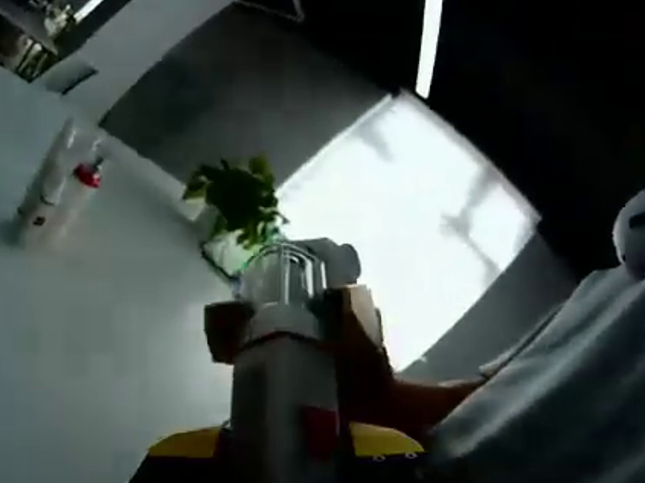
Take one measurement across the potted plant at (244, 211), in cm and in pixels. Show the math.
True size: about 27.8 cm
Edge pixels: (204, 225), (276, 200)
Size in the image = sqrt((276 - 204)^2 + (225 - 200)^2) = 76 px
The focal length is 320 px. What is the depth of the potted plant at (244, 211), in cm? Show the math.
Depth = focal length * true size / size in the image = 320 * 27.8 / 76 = 117.1 cm
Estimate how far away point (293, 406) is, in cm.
8.6
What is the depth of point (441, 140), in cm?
245.7
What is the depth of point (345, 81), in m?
2.598
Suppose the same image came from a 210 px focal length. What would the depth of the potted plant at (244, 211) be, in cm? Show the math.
Depth = focal length * true size / size in the image = 210 * 27.8 / 76 = 76.8 cm
